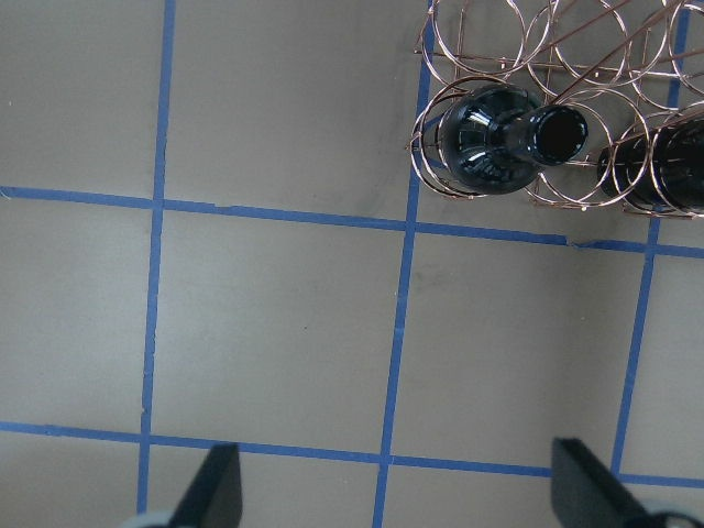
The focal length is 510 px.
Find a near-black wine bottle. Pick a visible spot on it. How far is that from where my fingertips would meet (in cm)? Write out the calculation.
Where the fingertips would meet: at (391, 448), depth ≈ 16.0 cm
Near-black wine bottle: at (497, 134), depth ≈ 29.5 cm
Forward = object depth − fingertip depth = 29.5 − 16.0 = 13.5 cm
Right of the fingertips ≈ 7.1 cm
Down from the fingertips ≈ -13.2 cm
Straight-line distance = √(forward² + right² + down²) = √(13.5² + 7.1² + (-13.2)²) = 20.2 cm
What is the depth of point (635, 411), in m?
0.52
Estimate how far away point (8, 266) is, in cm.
49.9
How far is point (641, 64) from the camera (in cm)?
47.8
